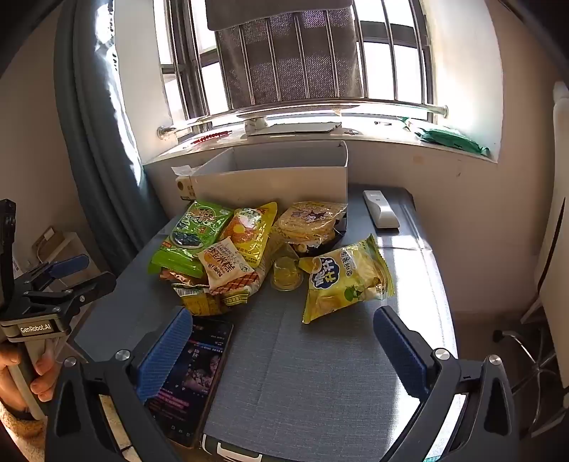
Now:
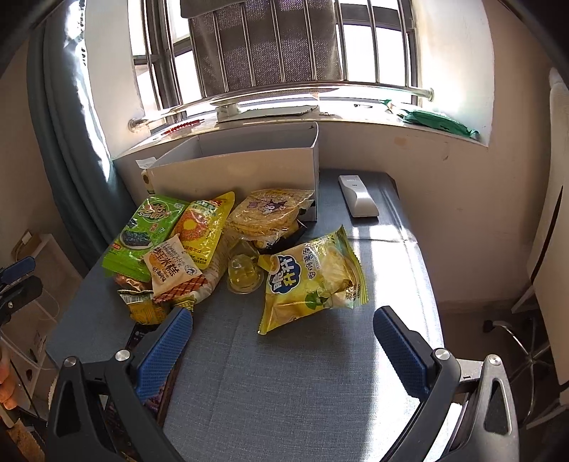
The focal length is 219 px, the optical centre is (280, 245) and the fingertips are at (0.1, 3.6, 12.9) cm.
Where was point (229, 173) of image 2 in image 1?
[270, 186]
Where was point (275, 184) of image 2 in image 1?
[311, 197]
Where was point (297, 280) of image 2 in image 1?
[336, 278]
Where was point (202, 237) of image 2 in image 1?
[251, 240]
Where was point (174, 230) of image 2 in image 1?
[223, 233]
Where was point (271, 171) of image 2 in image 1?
[308, 185]
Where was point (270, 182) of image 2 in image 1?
[307, 195]
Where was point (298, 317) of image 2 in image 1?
[337, 308]
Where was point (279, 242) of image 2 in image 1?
[320, 247]
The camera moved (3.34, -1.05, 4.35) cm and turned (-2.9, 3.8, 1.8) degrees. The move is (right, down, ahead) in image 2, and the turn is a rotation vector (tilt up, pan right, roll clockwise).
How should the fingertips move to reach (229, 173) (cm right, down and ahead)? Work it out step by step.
Match in image 1: (270, 186)
Lens distortion: too large to triangulate
Depth ≈ 30.4 cm
Right of the camera ≈ -7.4 cm
Down from the camera ≈ -10.5 cm
Offset = (right, down, depth) - fingertips = (-7.4, -10.5, 30.4) - (0.1, 3.6, 12.9) = (-7.5, -14.1, 17.5) cm
If I closed now, would that point be between the fingertips? no
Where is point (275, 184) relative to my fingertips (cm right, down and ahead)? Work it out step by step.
Match in image 1: (311, 197)
Lens distortion: too large to triangulate
Depth ≈ 30.7 cm
Right of the camera ≈ -0.7 cm
Down from the camera ≈ -8.9 cm
Offset = (right, down, depth) - fingertips = (-0.7, -8.9, 30.7) - (0.1, 3.6, 12.9) = (-0.8, -12.5, 17.8) cm
If I closed now, would that point be between the fingertips? no
